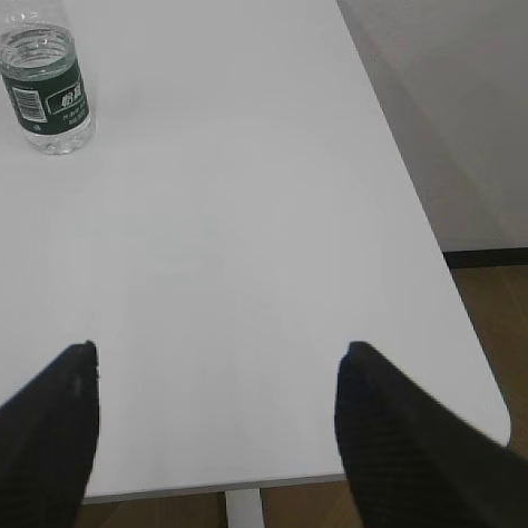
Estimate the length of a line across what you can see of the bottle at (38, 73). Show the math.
True size: about 5.8 cm
Opposite edges: (3, 82), (78, 63)
Size in the image = sqrt((78 - 3)^2 + (82 - 63)^2) = 77 px
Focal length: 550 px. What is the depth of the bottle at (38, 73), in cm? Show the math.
Depth = focal length * true size / size in the image = 550 * 5.8 / 77 = 41.4 cm
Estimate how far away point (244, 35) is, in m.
0.586
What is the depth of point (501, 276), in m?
1.362
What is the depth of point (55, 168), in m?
0.458
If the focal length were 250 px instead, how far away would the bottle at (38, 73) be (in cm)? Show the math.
Depth = focal length * true size / size in the image = 250 * 5.8 / 77 = 18.8 cm
